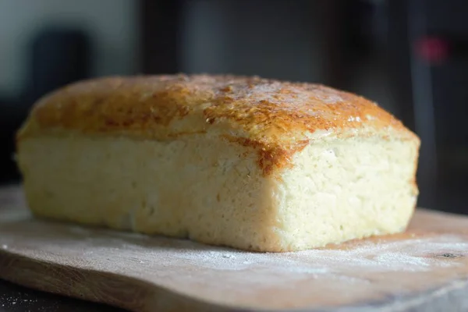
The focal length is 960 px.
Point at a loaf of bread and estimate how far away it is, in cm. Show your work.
Position in the image: (219, 162)
Edge pixels: (19, 147), (413, 175)
Span in pixels = √((413 − 19)² + (175 − 147)²) = 395 px
Actual span ≈ 24.0 cm
Depth = focal length × actual span / span in pixels = 960 × 24.0 / 395 = 58.3 cm
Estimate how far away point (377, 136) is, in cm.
58.2
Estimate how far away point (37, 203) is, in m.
0.69
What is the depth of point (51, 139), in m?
0.67
